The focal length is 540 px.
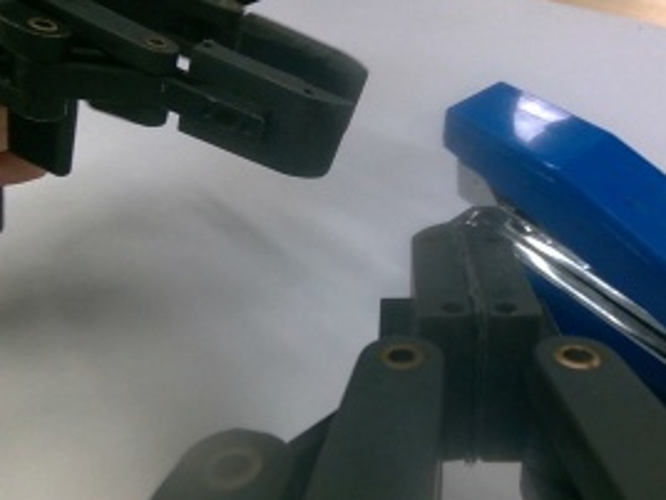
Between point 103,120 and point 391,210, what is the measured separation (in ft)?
0.68

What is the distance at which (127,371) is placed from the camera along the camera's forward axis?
184 mm

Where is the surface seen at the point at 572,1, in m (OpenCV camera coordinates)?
(0.180, -0.187, 0.380)

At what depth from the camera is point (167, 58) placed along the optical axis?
13.0 centimetres

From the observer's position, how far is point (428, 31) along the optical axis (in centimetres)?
34.0

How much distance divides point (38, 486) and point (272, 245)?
10.2 cm

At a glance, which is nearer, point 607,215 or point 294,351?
point 607,215

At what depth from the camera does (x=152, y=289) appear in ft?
0.69

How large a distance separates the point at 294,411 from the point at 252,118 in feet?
0.27

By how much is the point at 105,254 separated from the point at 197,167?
0.06 m

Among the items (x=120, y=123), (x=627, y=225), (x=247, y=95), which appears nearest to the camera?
(x=627, y=225)

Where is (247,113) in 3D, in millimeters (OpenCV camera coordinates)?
(-21, -34, 136)

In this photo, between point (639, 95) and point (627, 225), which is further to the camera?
point (639, 95)

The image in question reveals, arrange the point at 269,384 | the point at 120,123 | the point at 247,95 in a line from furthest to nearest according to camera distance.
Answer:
the point at 120,123 > the point at 269,384 > the point at 247,95

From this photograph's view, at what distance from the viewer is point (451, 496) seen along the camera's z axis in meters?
0.13

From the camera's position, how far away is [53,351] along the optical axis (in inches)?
7.81

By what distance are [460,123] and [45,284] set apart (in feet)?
0.58

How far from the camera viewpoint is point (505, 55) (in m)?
0.29

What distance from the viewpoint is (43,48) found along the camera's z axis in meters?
0.12

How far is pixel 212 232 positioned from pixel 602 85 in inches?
7.74

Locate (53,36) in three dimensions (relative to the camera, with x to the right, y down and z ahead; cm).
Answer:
(-5.8, -4.5, 12.1)

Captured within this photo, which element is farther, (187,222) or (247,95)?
(187,222)

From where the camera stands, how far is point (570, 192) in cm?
12.1
